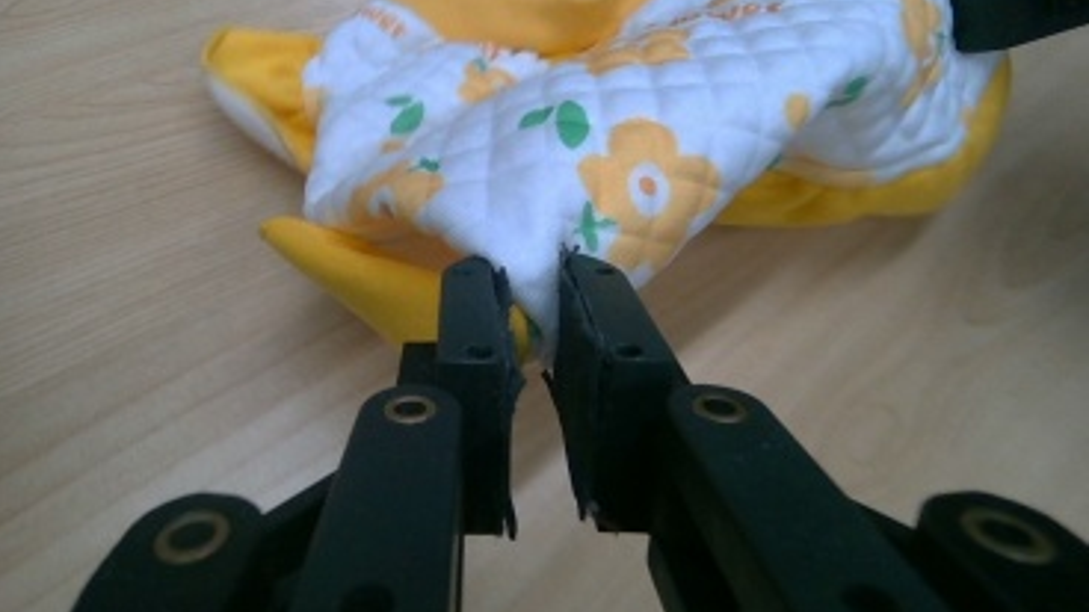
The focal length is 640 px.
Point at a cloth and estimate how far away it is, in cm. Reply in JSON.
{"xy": [516, 122], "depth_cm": 12.6}
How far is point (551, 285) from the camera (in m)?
0.104
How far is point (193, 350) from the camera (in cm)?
17.9
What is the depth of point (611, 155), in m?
0.113
